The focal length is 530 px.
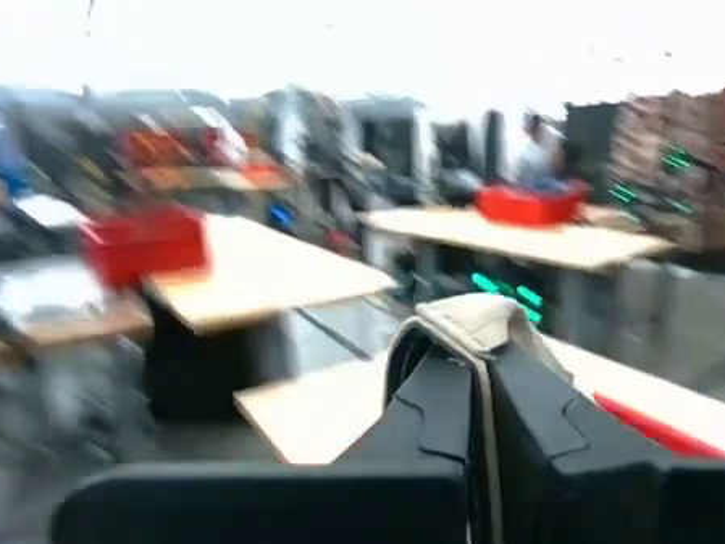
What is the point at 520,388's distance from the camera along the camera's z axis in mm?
74

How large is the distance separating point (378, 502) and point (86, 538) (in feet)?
0.065

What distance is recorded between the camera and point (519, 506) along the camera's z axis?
68 mm

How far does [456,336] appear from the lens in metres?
0.092

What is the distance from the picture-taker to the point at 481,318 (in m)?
0.098

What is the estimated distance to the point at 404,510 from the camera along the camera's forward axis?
3.4 cm

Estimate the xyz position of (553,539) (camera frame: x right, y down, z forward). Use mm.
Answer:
(21, 30, 56)

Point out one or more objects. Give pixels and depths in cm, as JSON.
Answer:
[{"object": "beige garment", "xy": [473, 315], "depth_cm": 9.8}]

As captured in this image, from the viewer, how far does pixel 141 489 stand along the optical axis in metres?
0.035

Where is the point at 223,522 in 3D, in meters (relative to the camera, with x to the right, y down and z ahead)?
(-0.009, 0.017, 0.035)

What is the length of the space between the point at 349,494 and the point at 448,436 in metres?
0.031

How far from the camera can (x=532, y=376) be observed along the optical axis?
0.078 meters

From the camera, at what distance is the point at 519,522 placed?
68mm
